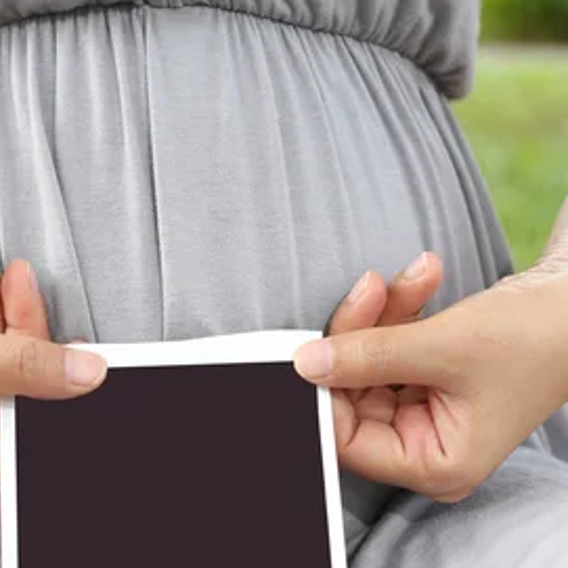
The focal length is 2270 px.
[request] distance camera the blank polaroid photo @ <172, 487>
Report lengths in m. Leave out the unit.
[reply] 0.721
